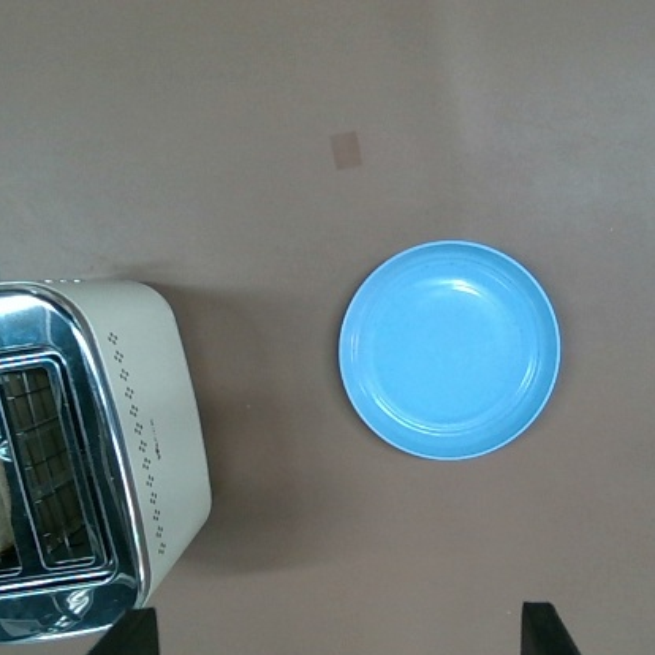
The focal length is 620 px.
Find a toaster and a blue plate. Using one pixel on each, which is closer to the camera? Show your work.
Toaster: pixel (70, 364), depth ≈ 39.4 cm
Blue plate: pixel (450, 339), depth ≈ 56.5 cm
Compare the depths: 39.4 < 56.5
Closer: toaster
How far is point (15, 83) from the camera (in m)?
0.53
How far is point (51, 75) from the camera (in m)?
0.53
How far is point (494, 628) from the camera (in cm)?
62.7
